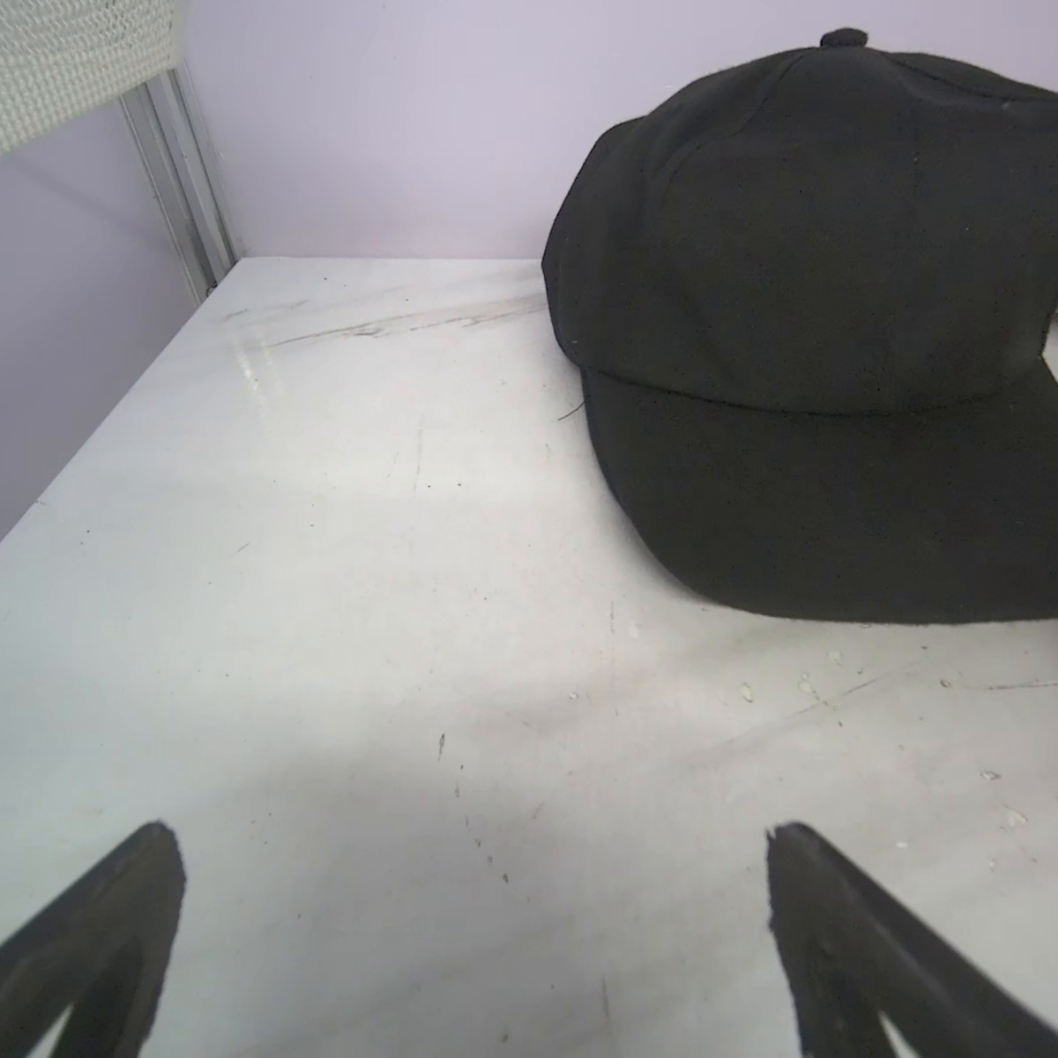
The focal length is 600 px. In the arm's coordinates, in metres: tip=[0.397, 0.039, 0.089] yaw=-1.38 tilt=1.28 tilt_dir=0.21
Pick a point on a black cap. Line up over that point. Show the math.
Black cap: pixel (815, 244)
Spot straight below the gripper: (500, 972)
Offset right in the image ≈ 0.111 m
Offset up in the image ≈ 0.163 m
Image right, in the arm's axes = (cos(yaw), sin(yaw)) = (cos(-1.38), sin(-1.38)) = (0.190, -0.982)
Image up, in the arm's axes = (-sin(yaw), cos(yaw)) = (0.982, 0.190)
Move = offset right × image right + offset up × image up = 0.111 × (0.190, -0.982) + 0.163 × (0.982, 0.190) = (0.181, -0.078) m
Goal = tip + move = (0.397, 0.039) + (0.181, -0.078) = (0.578, -0.039) m
Length of the move = √(0.181² + (-0.078)²) = 0.197 m
Already lined up (within 0.02 m)? 0.197 ≥ 0.02, so no
